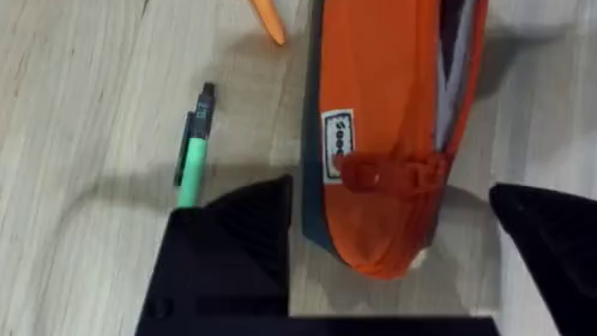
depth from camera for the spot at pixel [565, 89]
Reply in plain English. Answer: The z-distance from the camera to the spot at pixel [565, 89] is 11.2 inches.
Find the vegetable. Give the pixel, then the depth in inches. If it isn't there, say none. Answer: none
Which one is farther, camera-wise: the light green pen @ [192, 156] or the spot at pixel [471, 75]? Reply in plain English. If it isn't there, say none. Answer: Of the light green pen @ [192, 156] and the spot at pixel [471, 75], the more distant from the viewpoint is the light green pen @ [192, 156].
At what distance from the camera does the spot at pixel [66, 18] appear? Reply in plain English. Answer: The distance between the lens and the spot at pixel [66, 18] is 10.2 inches.
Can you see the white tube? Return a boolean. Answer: false
